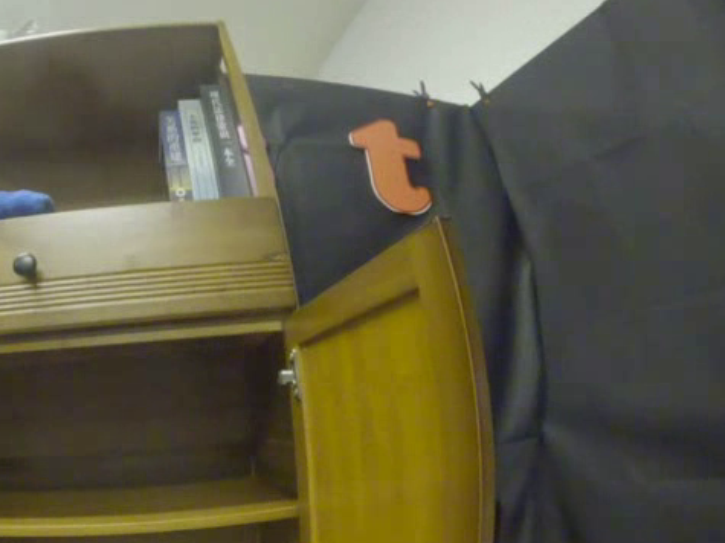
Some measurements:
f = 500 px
Pick the farther one: the spot at x=202, y=511 or the spot at x=524, y=133. The spot at x=524, y=133
How far back from the lens is the spot at x=432, y=41? 178.1 centimetres
Distance, the spot at x=202, y=511 to the spot at x=432, y=41? 195.2 centimetres
Find the real distance, not the image one, between the spot at x=263, y=180 and the spot at x=524, y=133. 98.0 centimetres
